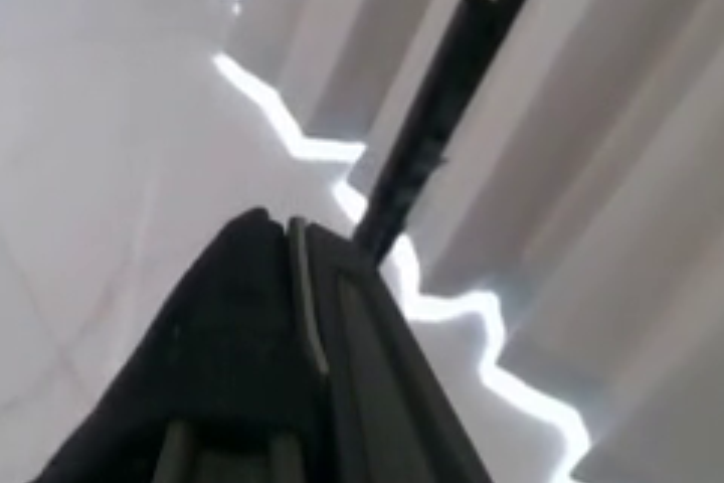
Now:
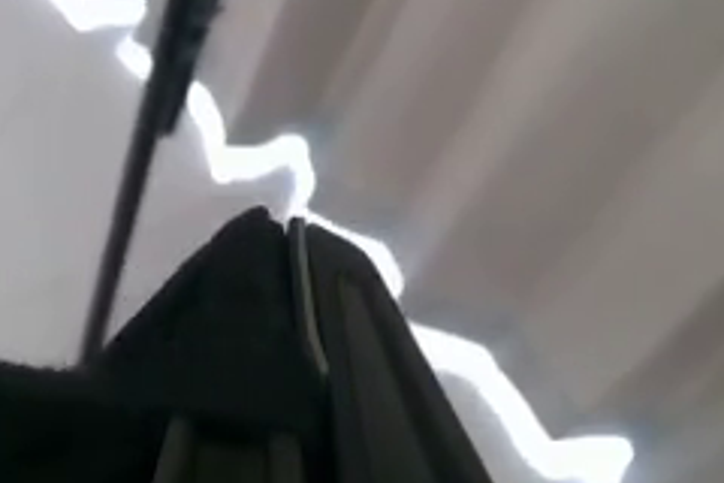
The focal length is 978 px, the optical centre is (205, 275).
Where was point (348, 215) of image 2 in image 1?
[538, 376]
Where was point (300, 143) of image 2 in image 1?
[492, 297]
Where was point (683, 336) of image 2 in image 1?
out of view
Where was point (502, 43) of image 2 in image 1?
[716, 224]
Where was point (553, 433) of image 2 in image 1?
out of view
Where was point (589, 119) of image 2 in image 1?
out of view
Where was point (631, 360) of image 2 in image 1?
out of view
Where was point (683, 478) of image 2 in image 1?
out of view
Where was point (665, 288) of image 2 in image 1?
out of view
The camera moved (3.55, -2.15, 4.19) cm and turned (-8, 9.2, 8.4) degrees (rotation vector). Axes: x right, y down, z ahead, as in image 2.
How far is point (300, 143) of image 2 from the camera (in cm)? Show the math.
Same point in image 1: (492, 297)
Lens distortion: small
With the camera's turn undone = (492, 297) rotated by (8, -9.2, -8.4) degrees = (320, 132)
Disparity in x = 320 - 300 = 20 px
Pixels from centre = 320 - 205 = 115 px
Depth = (focal length × move right - pixels from centre × move ahead) / disparity = (978 × 3.55 - 115 × 4.19) / 20 = (3471.9 - 481.85) / 20 = 2990.05 / 20 = 149.5 cm
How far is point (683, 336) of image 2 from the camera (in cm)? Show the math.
Same point in image 1: out of view, so can't triangulate
Depth by eye ≈ 107.7 cm
